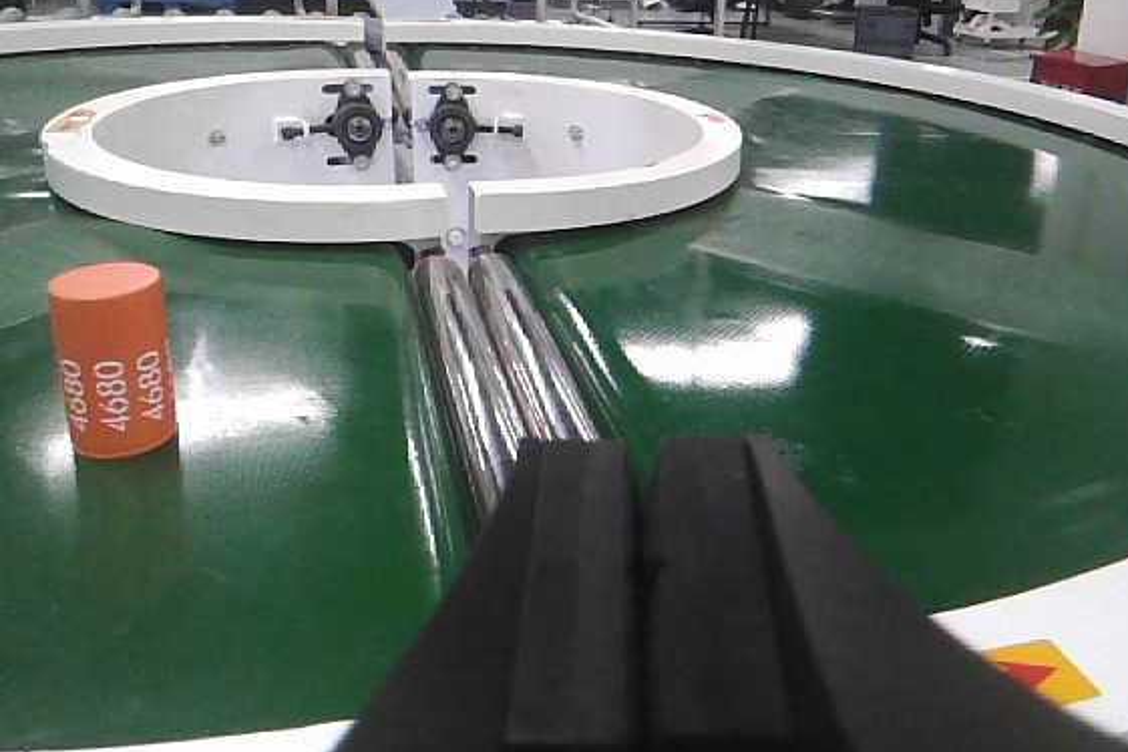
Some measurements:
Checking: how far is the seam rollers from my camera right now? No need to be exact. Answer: ~21 inches
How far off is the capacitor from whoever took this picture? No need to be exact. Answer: ~17 inches
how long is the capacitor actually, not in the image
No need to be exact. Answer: ~3 inches
